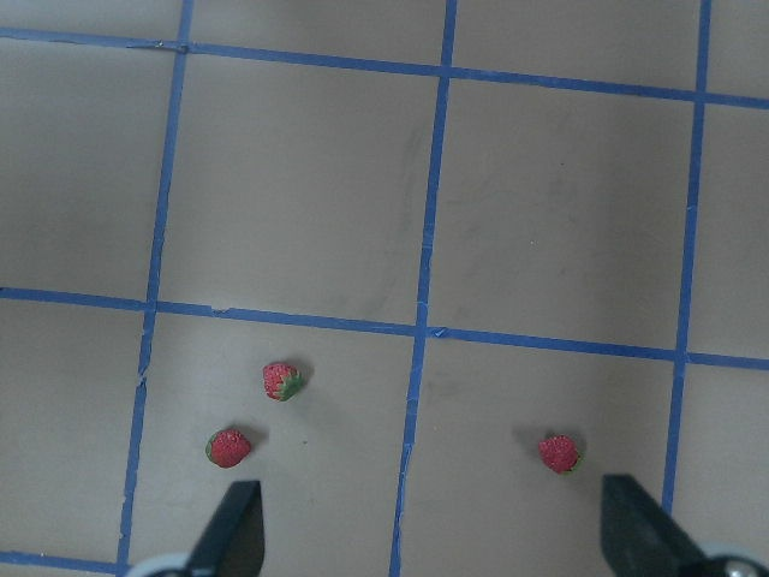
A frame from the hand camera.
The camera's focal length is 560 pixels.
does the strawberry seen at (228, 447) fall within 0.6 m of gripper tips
yes
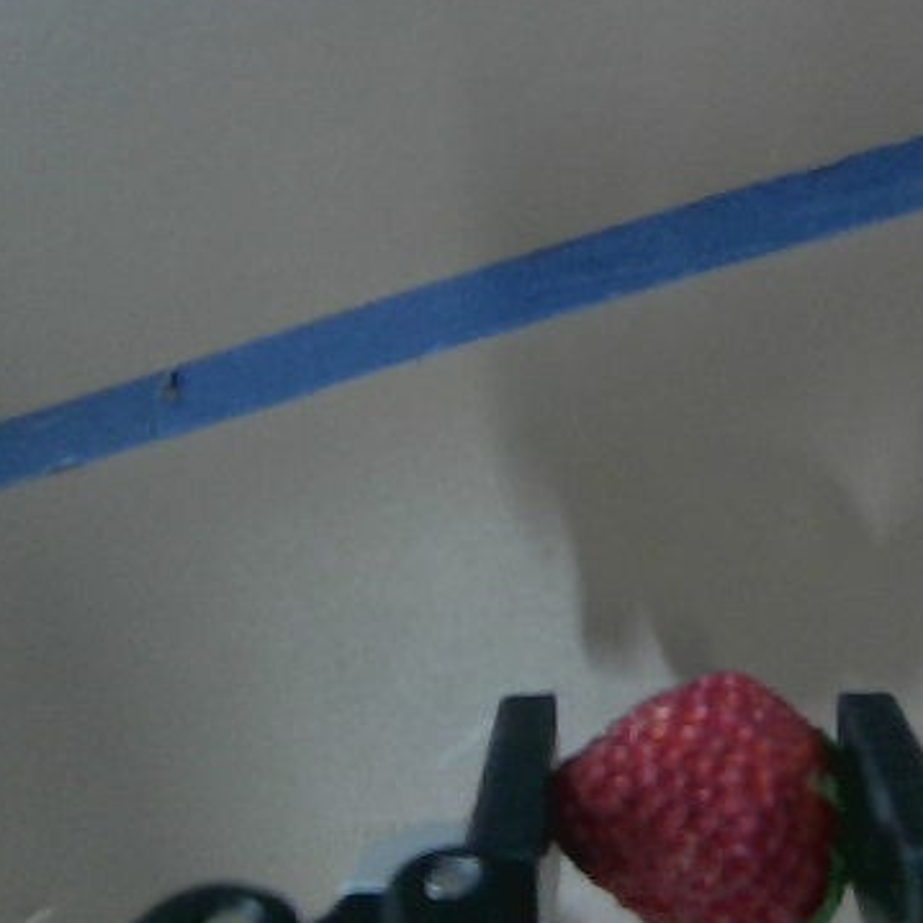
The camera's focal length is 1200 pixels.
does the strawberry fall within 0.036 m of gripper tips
yes
